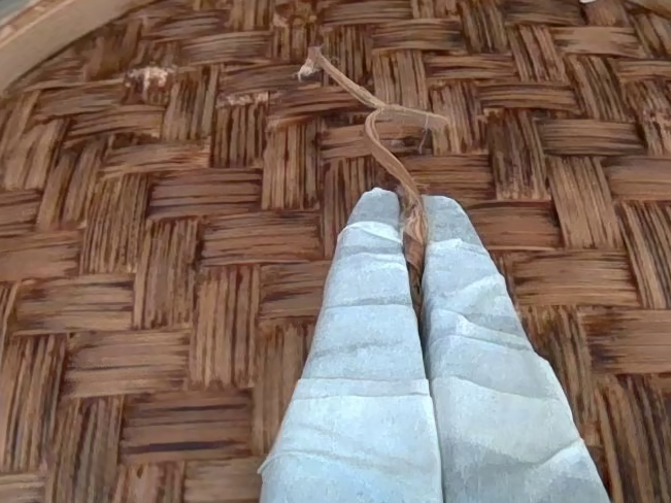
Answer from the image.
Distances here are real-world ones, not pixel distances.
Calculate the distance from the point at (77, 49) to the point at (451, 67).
~12.0 cm

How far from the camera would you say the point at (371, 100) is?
~19.4 cm

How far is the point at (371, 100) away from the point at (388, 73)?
~1.3 cm

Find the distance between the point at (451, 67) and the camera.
~20.1 cm

